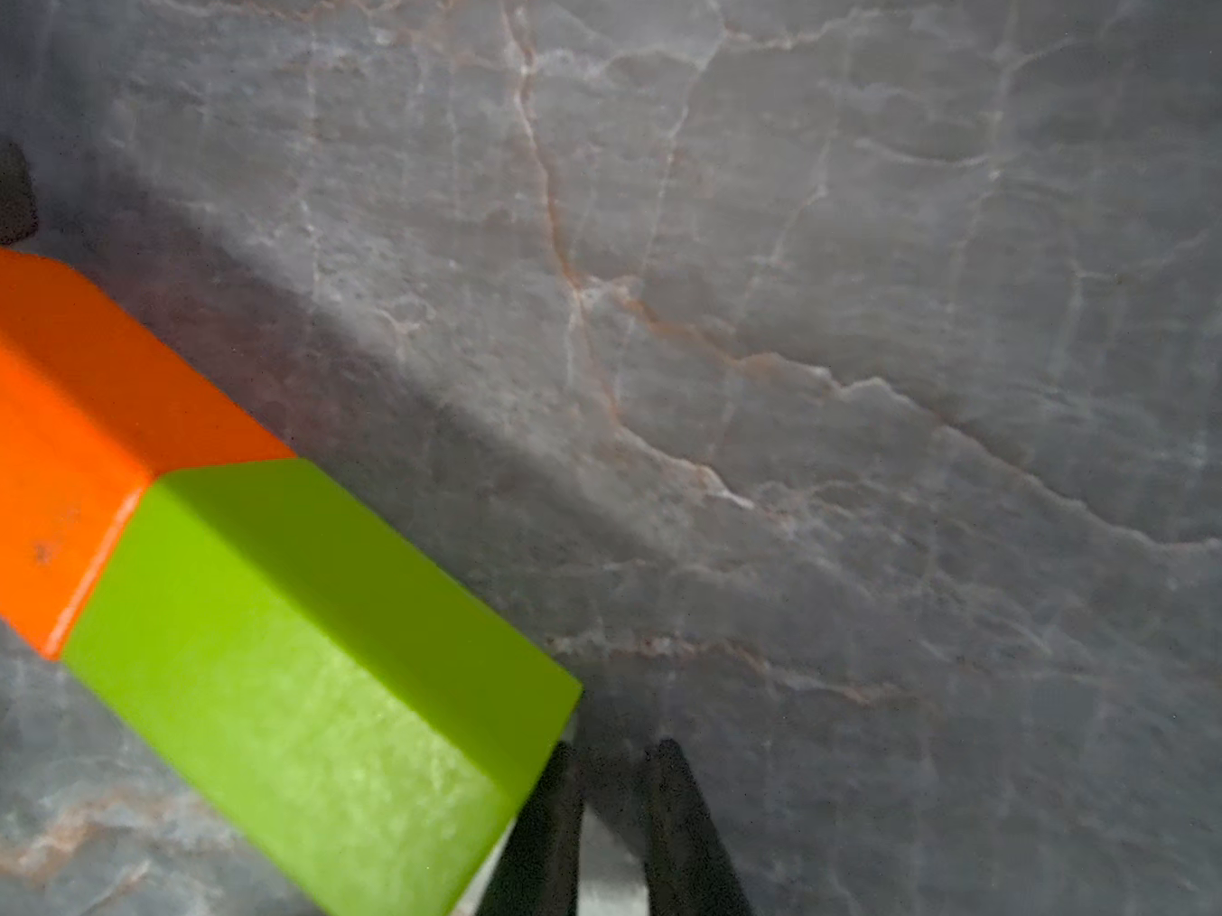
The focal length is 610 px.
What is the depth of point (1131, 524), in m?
0.087
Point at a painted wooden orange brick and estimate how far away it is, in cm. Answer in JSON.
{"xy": [2, 403], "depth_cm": 8.1}
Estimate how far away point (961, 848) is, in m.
0.091
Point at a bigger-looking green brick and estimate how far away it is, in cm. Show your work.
Location: (351, 705)
Edges: (125, 531), (497, 837)
Apparent size = √((497 − 125)² + (837 − 531)²) = 482 px
Real size ≈ 5.9 cm
Depth = focal length × real size ÷ apparent size = 610 × 5.9 ÷ 482 = 7.5 cm
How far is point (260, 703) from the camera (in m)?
0.076
